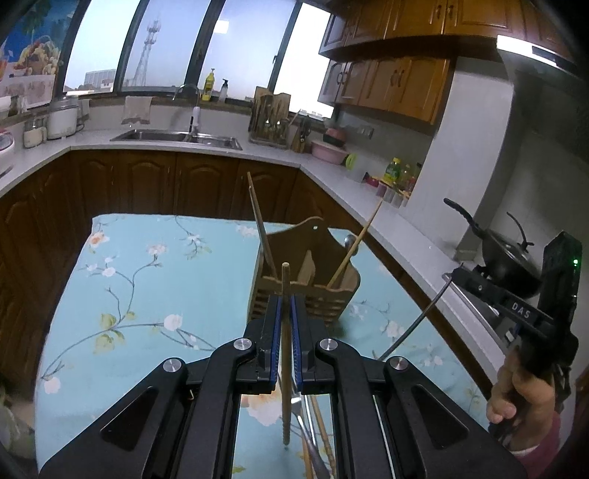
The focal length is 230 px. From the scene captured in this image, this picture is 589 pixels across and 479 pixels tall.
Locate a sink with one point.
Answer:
(176,136)

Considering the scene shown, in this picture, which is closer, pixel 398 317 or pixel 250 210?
pixel 398 317

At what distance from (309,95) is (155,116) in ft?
4.218

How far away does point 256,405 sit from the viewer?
23.8 cm

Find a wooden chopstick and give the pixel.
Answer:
(285, 280)

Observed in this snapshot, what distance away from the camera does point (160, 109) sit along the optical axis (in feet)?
4.137

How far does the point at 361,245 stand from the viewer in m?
0.721

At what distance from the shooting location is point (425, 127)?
90.9 cm

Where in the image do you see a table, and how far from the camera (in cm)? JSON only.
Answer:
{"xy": [153, 280], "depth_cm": 35.7}

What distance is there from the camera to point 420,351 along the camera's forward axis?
1.278 ft

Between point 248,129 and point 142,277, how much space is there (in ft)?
4.501

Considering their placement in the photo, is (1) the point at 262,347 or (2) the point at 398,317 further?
(2) the point at 398,317

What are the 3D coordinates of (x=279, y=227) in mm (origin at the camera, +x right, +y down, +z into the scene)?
(-42, -34, 661)

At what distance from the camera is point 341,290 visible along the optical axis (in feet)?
1.036

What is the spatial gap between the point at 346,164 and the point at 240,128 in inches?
34.01

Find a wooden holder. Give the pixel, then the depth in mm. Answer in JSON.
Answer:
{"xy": [305, 280], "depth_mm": 308}

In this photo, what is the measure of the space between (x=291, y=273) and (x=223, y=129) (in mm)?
1538

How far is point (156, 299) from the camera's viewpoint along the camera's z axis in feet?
1.070

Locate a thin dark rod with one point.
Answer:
[417, 321]

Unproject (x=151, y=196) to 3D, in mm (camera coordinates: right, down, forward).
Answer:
(-809, -251, 1105)

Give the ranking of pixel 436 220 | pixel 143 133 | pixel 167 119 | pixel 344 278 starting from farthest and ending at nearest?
pixel 167 119 → pixel 143 133 → pixel 436 220 → pixel 344 278

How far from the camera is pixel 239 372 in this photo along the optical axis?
0.064 m
